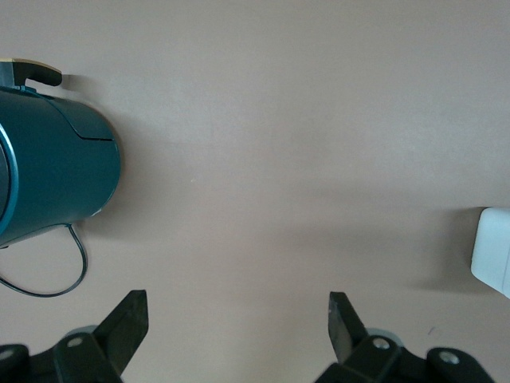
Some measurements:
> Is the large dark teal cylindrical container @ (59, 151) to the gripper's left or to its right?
Left
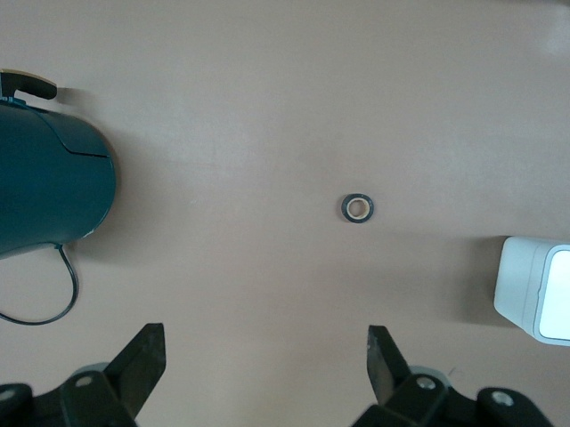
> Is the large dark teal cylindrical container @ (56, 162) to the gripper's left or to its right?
Left
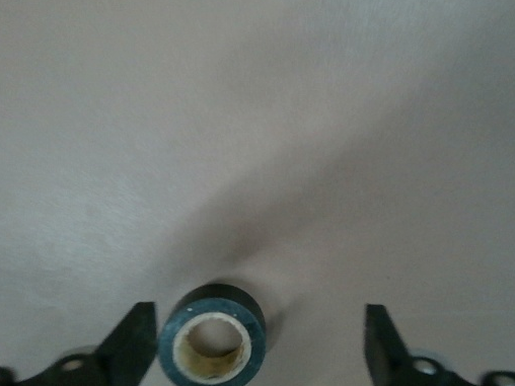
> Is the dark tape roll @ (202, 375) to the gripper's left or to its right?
Left
